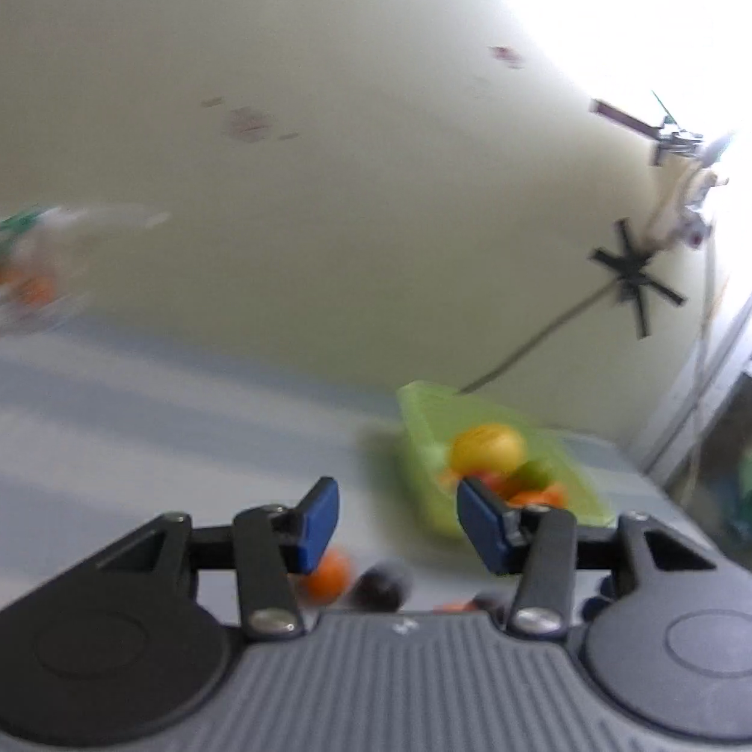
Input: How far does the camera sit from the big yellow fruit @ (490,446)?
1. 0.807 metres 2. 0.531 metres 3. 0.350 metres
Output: 3
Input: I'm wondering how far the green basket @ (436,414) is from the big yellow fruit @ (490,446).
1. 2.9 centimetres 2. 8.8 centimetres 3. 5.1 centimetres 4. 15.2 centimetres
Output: 2
